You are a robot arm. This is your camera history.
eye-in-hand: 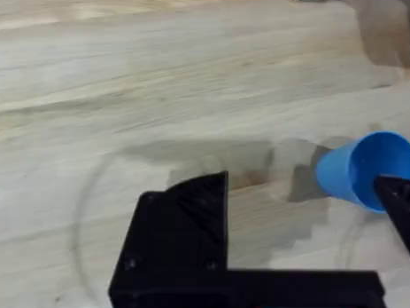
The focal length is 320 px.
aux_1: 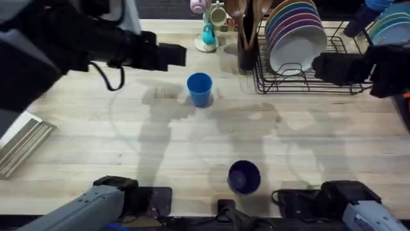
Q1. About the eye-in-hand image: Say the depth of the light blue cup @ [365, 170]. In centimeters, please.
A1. 35.9 centimetres, roughly.

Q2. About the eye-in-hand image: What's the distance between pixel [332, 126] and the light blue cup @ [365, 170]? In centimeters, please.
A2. It comes to 6.7 centimetres.

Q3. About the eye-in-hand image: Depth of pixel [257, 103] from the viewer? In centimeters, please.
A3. Around 39.0 centimetres.

